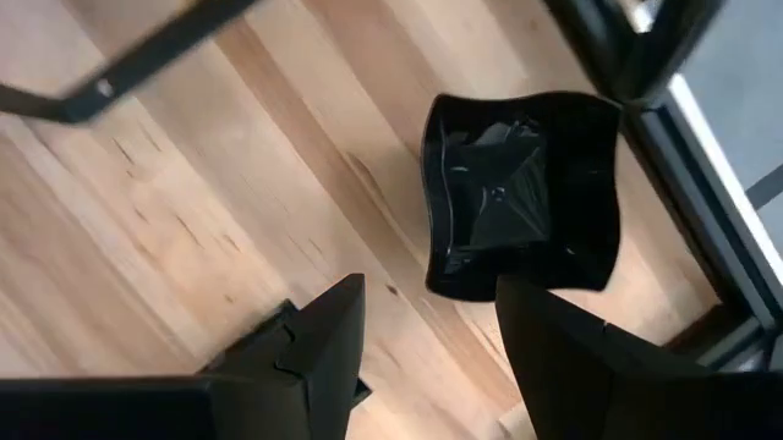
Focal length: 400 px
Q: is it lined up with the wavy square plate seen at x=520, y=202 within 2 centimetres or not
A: Nope
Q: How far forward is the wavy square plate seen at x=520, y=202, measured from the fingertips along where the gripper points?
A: 0.089 metres
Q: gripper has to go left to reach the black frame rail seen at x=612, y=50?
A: Nope
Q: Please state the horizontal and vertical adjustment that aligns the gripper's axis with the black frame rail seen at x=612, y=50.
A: 0.088 metres to the right, 0.065 metres up
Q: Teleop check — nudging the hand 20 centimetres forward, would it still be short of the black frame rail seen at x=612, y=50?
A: Nope
